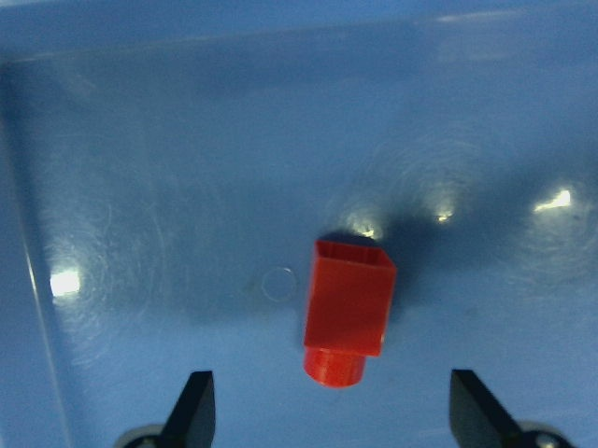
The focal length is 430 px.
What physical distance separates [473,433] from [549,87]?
0.14 meters

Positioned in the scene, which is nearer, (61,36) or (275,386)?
(61,36)

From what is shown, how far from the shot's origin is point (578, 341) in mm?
200

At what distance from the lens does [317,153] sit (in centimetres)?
18.7

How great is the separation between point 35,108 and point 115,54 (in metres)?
0.04

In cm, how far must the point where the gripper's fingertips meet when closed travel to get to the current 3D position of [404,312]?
5.4

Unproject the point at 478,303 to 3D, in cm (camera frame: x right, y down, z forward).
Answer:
(8.0, 3.7, 19.7)

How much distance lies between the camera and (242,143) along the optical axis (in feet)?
0.61

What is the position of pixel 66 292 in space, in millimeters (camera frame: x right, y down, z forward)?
(-108, 32, 197)

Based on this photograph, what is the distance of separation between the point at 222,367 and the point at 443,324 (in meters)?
0.10

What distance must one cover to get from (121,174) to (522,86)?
0.577 feet

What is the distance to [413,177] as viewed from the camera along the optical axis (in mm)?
188

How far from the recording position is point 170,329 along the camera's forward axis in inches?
7.88

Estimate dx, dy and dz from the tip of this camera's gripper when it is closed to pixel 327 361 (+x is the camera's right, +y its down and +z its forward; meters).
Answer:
(-0.002, -0.003, 0.013)

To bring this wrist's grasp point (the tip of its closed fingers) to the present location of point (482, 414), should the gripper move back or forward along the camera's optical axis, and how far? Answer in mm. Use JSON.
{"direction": "back", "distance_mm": 40}

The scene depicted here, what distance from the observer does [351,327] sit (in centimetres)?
16.8

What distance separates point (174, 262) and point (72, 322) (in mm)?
57

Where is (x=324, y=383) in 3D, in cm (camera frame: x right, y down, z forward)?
(0.9, 6.5, 17.5)

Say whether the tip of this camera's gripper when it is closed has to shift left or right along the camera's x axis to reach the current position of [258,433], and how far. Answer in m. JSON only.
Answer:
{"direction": "left", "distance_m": 0.033}

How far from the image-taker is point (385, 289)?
0.17 metres

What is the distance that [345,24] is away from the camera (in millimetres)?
178

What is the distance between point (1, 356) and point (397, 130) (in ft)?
0.65

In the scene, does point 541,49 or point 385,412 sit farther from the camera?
point 385,412

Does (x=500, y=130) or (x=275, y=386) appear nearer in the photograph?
(x=500, y=130)

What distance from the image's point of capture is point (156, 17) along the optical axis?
0.548 ft
